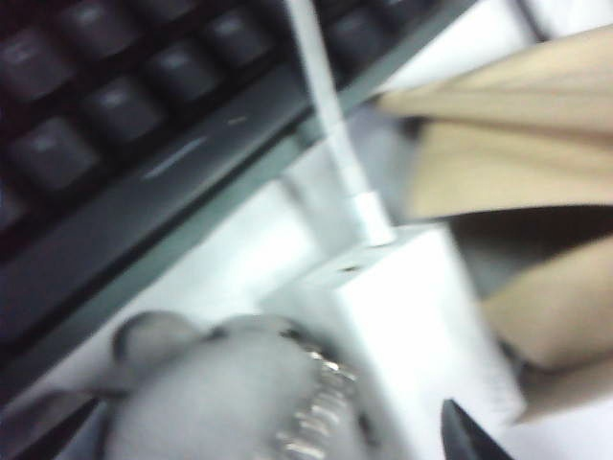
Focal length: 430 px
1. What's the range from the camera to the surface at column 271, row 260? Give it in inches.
approximately 5.9 inches
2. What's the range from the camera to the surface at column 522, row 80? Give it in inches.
approximately 5.6 inches
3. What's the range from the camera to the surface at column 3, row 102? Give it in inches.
approximately 3.8 inches
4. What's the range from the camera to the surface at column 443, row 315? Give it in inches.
approximately 5.1 inches
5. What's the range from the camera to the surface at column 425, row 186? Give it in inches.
approximately 5.2 inches
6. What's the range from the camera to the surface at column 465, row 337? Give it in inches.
approximately 5.2 inches
